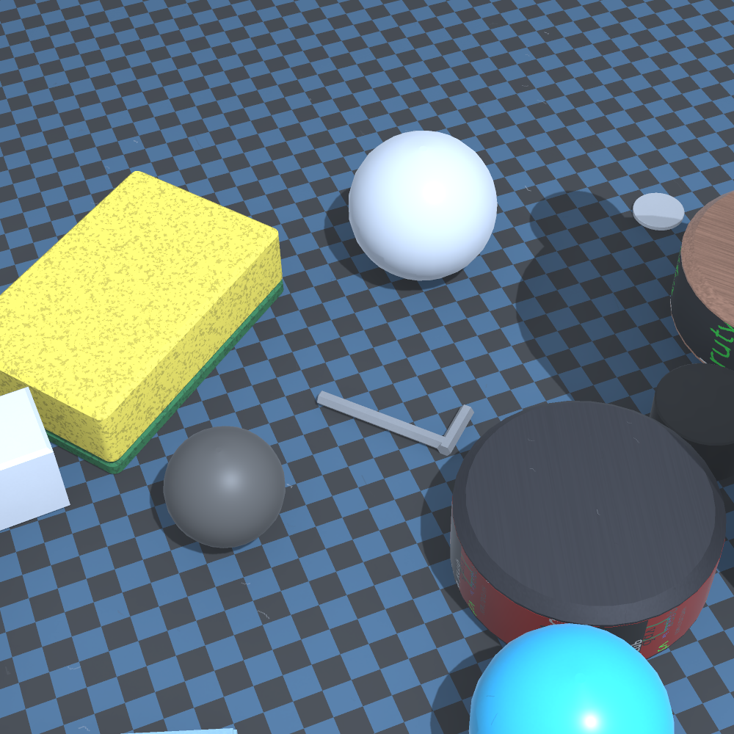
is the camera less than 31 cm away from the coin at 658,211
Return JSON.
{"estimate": false}
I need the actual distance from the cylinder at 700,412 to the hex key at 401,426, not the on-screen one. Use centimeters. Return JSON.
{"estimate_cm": 10.3}
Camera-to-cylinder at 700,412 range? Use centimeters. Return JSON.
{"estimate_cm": 46.5}
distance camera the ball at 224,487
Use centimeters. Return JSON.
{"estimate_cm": 43.1}
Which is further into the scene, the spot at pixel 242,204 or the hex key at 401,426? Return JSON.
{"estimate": "spot at pixel 242,204"}
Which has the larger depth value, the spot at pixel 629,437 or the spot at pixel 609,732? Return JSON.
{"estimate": "spot at pixel 629,437"}
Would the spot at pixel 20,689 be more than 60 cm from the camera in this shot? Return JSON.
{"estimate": false}
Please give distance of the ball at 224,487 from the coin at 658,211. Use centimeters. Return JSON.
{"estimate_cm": 23.0}
